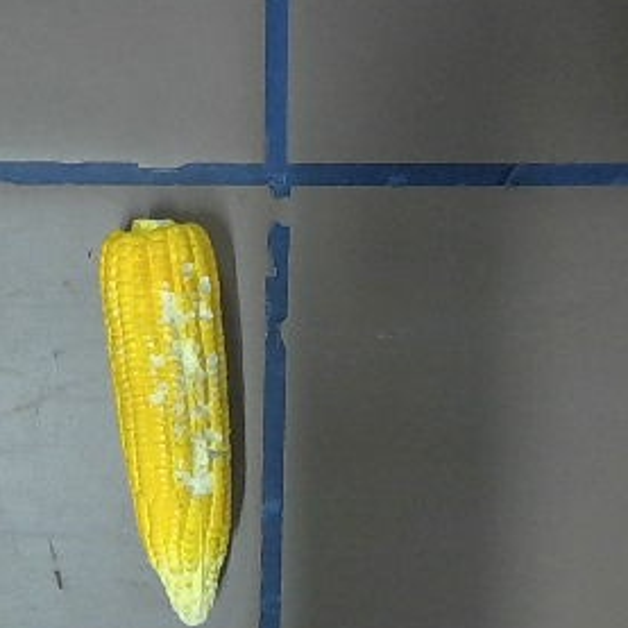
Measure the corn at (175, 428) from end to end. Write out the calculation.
True span ≈ 18.8 cm
Edge pixels: (152, 221), (197, 624)
Apparent span = sqrt((197 - 152)^2 + (624 - 221)^2) = 406 px
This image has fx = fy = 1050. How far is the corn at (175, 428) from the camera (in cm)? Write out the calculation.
Distance from the camera = focal length * true span / apparent span = 1050 * 18.8 / 406 = 48.6 cm
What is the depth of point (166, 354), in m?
0.452
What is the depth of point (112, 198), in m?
0.478
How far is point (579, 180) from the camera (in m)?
0.466
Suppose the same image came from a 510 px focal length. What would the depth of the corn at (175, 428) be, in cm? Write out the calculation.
Distance from the camera = focal length * true span / apparent span = 510 * 18.8 / 406 = 23.6 cm
